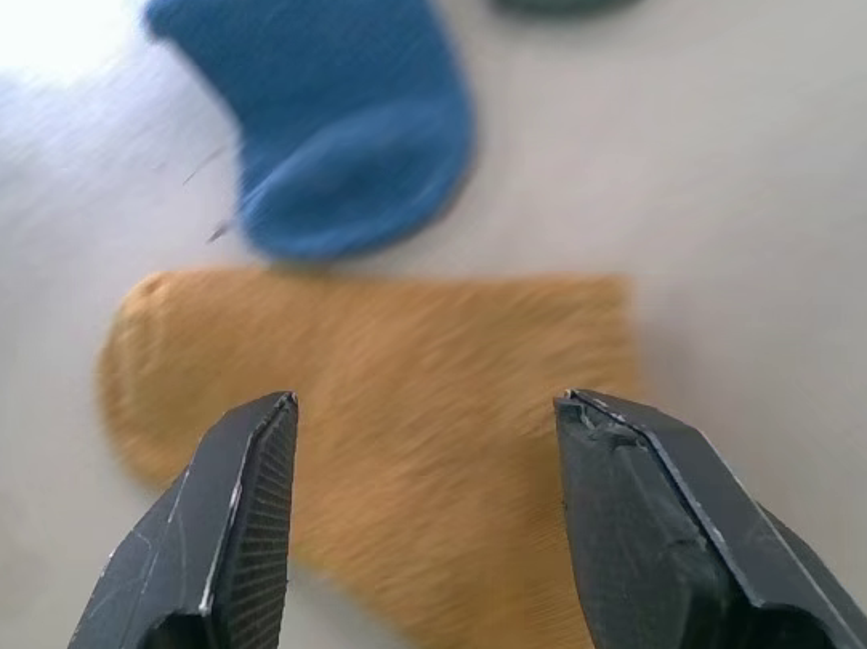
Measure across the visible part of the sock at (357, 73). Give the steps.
Physical span ~ 6.9 cm
Edges: (240, 128), (441, 35)
Span in the image = sqrt((441 - 240)**2 + (128 - 35)**2) = 221 px
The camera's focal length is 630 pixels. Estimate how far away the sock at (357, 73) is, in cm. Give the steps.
Distance = focal length * physical span / span in the image = 630 * 6.9 / 221 = 19.7 cm
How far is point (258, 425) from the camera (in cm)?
8.1
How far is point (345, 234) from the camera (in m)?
0.177
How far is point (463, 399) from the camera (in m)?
0.137
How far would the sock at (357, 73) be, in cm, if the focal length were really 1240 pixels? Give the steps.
Distance = focal length * physical span / span in the image = 1240 * 6.9 / 221 = 38.7 cm
